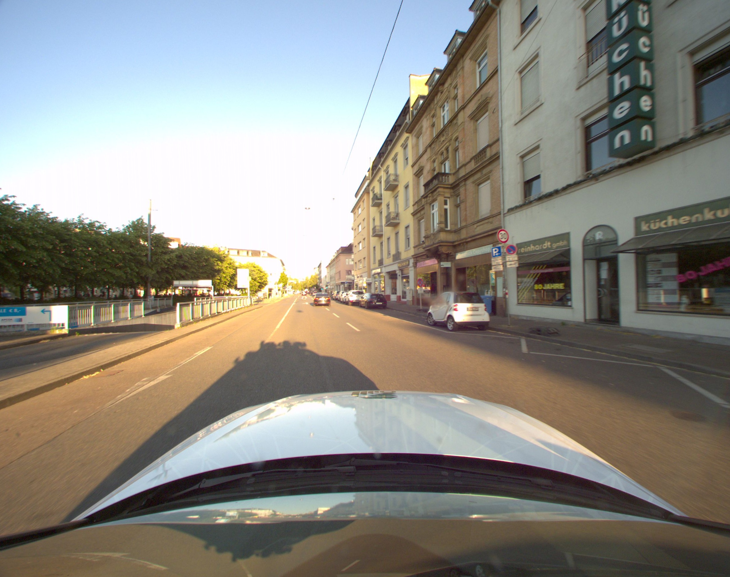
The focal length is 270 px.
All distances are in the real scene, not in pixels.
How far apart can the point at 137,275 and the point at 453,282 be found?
28487 millimetres

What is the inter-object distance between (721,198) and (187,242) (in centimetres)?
4169

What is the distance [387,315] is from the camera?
58.5ft

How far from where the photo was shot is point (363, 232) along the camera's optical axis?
1780 inches

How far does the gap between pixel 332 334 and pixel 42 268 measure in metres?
21.2

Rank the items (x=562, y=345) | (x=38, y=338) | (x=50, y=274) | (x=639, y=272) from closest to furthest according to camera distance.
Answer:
(x=562, y=345)
(x=639, y=272)
(x=38, y=338)
(x=50, y=274)

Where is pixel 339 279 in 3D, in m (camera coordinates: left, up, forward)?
(8.59, 2.20, 76.32)

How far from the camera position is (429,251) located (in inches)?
781

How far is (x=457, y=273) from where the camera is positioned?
1803cm

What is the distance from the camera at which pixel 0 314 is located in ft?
34.2

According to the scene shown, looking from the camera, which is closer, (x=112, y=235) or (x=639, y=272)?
(x=639, y=272)

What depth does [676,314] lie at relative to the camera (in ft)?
24.7

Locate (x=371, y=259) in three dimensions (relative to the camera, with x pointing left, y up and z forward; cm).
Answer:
(-23, 398, 4012)

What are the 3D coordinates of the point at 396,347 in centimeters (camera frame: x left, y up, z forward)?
(-74, -164, 753)

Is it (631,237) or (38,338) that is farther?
(38,338)

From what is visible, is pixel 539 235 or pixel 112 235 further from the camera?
pixel 112 235

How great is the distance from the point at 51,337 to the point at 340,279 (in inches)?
2546

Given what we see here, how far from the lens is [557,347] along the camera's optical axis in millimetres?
7372

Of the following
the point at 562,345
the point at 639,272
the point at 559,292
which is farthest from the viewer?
the point at 559,292

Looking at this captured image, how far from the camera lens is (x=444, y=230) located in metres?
17.9

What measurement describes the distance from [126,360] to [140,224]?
27.5 meters

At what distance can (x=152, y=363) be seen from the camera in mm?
6517

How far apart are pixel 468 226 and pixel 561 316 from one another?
7.72 meters
